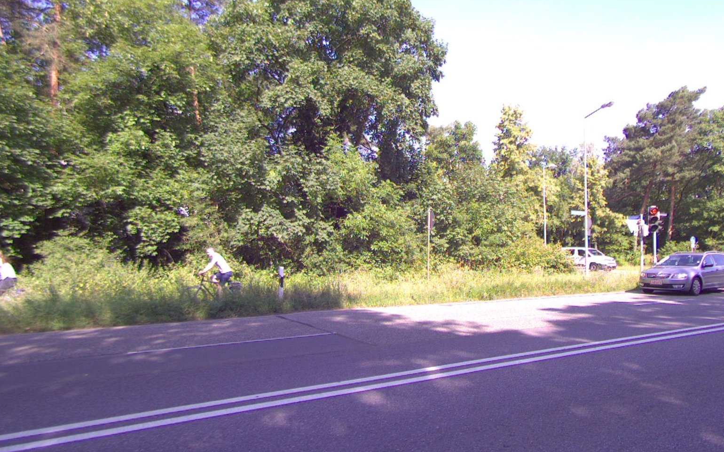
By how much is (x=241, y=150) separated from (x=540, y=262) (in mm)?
15093

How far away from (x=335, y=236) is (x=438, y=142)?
19940 mm

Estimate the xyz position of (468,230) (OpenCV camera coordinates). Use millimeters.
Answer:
(5080, 206, 21660)

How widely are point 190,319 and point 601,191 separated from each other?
50341 mm

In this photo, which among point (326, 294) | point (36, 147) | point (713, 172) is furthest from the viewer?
point (713, 172)

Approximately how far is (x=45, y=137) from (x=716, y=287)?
83.3ft

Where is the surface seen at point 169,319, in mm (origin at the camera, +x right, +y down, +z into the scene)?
(-3992, 1867, 9811)

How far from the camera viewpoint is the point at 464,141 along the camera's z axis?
3444 centimetres

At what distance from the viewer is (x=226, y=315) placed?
1017 cm

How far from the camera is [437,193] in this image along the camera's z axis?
20947mm

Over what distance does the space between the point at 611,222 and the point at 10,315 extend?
1837 inches

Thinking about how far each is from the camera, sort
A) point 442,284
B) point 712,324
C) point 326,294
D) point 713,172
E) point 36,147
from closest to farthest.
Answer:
point 712,324 < point 326,294 < point 442,284 < point 36,147 < point 713,172

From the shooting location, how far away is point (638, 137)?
44.4 metres

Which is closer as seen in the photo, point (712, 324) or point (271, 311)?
point (712, 324)

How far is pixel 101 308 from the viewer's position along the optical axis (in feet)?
31.3

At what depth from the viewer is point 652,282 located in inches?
625

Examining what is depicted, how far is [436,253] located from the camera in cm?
1983

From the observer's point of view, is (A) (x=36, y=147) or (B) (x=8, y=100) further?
(A) (x=36, y=147)

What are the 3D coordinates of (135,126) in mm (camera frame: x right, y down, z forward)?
(-7827, -3301, 16591)

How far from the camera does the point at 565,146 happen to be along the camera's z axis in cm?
6463

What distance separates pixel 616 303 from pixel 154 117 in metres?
18.5

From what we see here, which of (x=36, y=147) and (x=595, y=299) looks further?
(x=36, y=147)

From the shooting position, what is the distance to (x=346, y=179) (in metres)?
19.4
